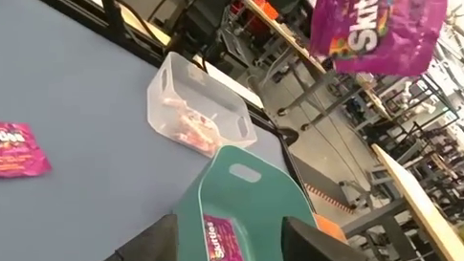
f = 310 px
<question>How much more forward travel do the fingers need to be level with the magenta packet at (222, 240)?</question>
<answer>299 mm</answer>
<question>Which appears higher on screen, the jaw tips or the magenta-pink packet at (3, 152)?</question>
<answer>The magenta-pink packet at (3, 152)</answer>
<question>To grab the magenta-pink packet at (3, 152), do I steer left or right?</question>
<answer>Left</answer>
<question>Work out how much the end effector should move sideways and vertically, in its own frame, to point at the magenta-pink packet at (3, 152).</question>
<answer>Left: 213 mm / down: 33 mm</answer>
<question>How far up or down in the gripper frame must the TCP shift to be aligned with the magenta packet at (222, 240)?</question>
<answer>Down: 198 mm</answer>
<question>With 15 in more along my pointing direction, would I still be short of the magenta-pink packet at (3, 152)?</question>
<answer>No</answer>
